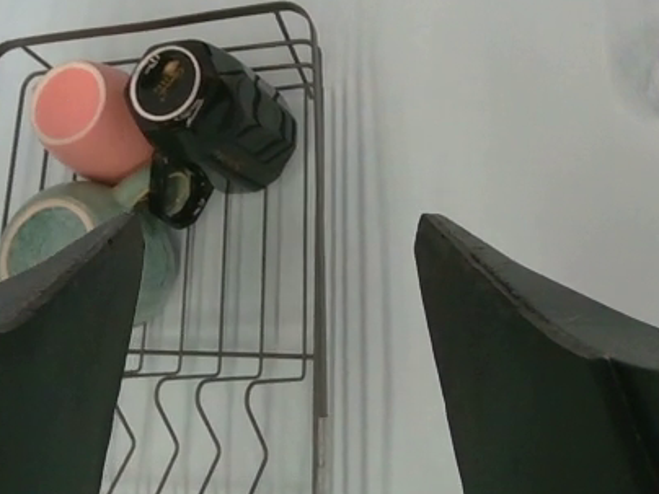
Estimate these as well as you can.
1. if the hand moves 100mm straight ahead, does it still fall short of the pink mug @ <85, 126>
Yes
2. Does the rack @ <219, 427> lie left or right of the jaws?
Left
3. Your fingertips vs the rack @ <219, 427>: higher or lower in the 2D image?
Higher
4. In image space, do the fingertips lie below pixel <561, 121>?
Yes
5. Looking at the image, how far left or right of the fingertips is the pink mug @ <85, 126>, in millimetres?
Left by 120mm
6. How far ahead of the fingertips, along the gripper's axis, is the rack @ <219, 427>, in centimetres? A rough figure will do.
Approx. 5cm
